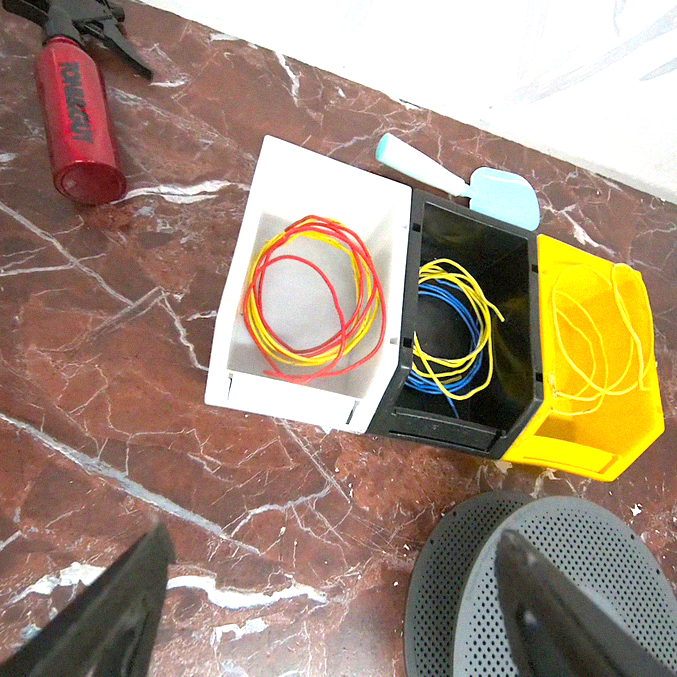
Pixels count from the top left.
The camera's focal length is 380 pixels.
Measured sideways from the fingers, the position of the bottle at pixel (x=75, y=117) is 0.182m to the left.
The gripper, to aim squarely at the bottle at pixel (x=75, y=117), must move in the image up.
